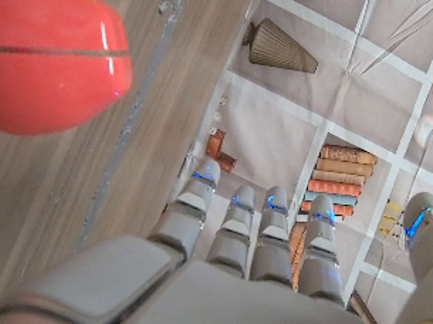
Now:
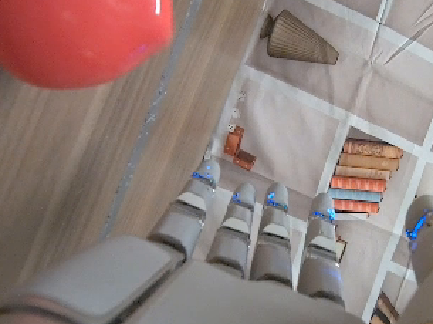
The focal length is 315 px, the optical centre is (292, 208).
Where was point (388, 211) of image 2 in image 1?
[362, 214]
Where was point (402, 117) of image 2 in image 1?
[377, 125]
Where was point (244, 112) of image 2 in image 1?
[226, 116]
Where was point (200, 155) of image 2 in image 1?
[182, 156]
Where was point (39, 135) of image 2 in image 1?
[17, 158]
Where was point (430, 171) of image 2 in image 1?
[403, 177]
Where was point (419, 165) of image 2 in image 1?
[392, 171]
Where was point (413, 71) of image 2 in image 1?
[389, 82]
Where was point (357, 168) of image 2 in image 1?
[333, 172]
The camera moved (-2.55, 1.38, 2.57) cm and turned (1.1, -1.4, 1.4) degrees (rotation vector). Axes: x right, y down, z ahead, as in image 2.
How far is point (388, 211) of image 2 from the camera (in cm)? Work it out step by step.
Same point in image 1: (362, 214)
Lens distortion: small
With the camera's turn undone = (362, 214) rotated by (-1.1, 1.4, -1.4) degrees = (370, 218)
Parallax in x = 370 - 388 = -18 px
Pixels from centre = 370 - 292 = 78 px
Depth = (focal length · move right - pixels from centre · move ahead) / parallax = (315 · (-2.55) - 78 · 2.57) / (-18) = (-803.25 - 200.46) / (-18) = -1003.71 / (-18) = 55.8 cm
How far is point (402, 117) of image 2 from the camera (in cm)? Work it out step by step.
Same point in image 1: (377, 125)
Lens distortion: small, but non-square pixels can throw off triangulation
Estimated depth ≈ 55.3 cm
